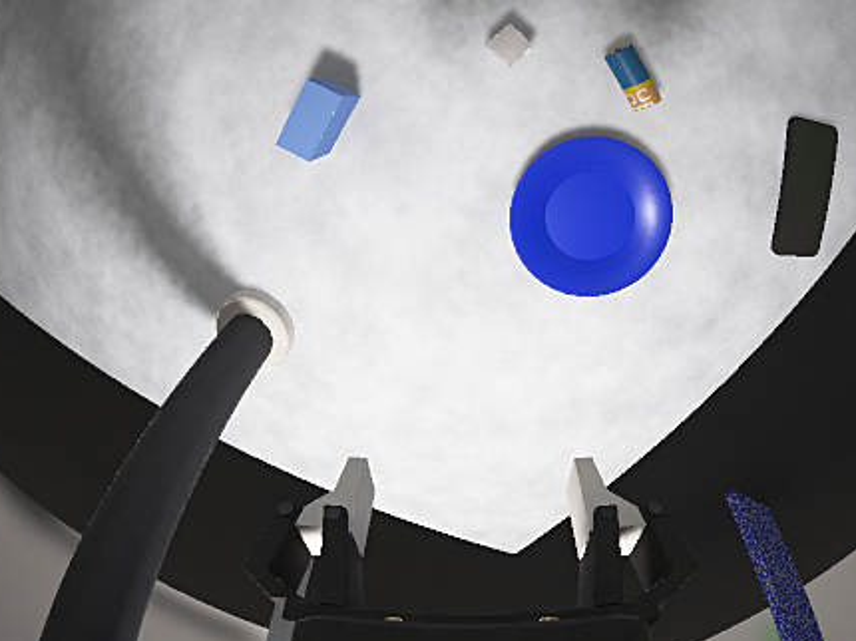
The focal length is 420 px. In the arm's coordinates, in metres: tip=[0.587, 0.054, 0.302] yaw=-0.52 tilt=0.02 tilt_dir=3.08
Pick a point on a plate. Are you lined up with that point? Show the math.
Plate: pixel (590, 215)
Where the gripper would land: (477, 228)
Error right in the picture ~ 0.096 m
Error up in the picture ~ 0.017 m
Picture right, in the arm's axes = (cos(yaw), sin(yaw)) = (cos(-0.52), sin(-0.52)) = (0.868, -0.497)
Picture up, in the arm's axes = (-sin(yaw), cos(yaw)) = (0.497, 0.868)
Move = error right * picture right + error up * picture up = 0.096 * (0.868, -0.497) + 0.017 * (0.497, 0.868) = (0.092, -0.033) m
Goal = tip + move = (0.587, 0.054) + (0.092, -0.033) = (0.679, 0.021) m
Length of the move = sqrt(0.092**2 + (-0.033)**2) = 0.098 m
Lined up (within 0.02 m)? 0.098 >= 0.02, so no
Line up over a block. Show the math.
Block: pixel (317, 118)
Where the gripper would land: (477, 228)
Error right in the picture ~ -0.115 m
Error up in the picture ~ 0.105 m
Picture right, in the arm's axes = (cos(yaw), sin(yaw)) = (cos(-0.52), sin(-0.52)) = (0.868, -0.497)
Picture up, in the arm's axes = (-sin(yaw), cos(yaw)) = (0.497, 0.868)
Move = error right * picture right + error up * picture up = -0.115 * (0.868, -0.497) + 0.105 * (0.497, 0.868) = (-0.048, 0.148) m
Goal = tip + move = (0.587, 0.054) + (-0.048, 0.148) = (0.539, 0.202) m
Length of the move = sqrt((-0.048)**2 + 0.148**2) = 0.156 m
Lined up before the move (within 0.02 m)? 0.156 >= 0.02, so no
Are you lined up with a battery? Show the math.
Battery: pixel (634, 78)
Where the gripper would land: (477, 228)
Error right in the picture ~ 0.115 m
Error up in the picture ~ 0.139 m
Picture right, in the arm's axes = (cos(yaw), sin(yaw)) = (cos(-0.52), sin(-0.52)) = (0.868, -0.497)
Picture up, in the arm's axes = (-sin(yaw), cos(yaw)) = (0.497, 0.868)
Move = error right * picture right + error up * picture up = 0.115 * (0.868, -0.497) + 0.139 * (0.497, 0.868) = (0.169, 0.063) m
Goal = tip + move = (0.587, 0.054) + (0.169, 0.063) = (0.756, 0.117) m
Length of the move = sqrt(0.169**2 + 0.063**2) = 0.180 m
Lined up (within 0.02 m)? 0.180 >= 0.02, so no
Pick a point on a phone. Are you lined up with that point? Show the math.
Phone: pixel (805, 188)
Where the gripper would land: (477, 228)
Error right in the picture ~ 0.320 m
Error up in the picture ~ 0.079 m
Picture right, in the arm's axes = (cos(yaw), sin(yaw)) = (cos(-0.52), sin(-0.52)) = (0.868, -0.497)
Picture up, in the arm's axes = (-sin(yaw), cos(yaw)) = (0.497, 0.868)
Move = error right * picture right + error up * picture up = 0.320 * (0.868, -0.497) + 0.079 * (0.497, 0.868) = (0.317, -0.090) m
Goal = tip + move = (0.587, 0.054) + (0.317, -0.090) = (0.904, -0.036) m
Length of the move = sqrt(0.317**2 + (-0.090)**2) = 0.330 m
Lined up (within 0.02 m)? 0.330 >= 0.02, so no
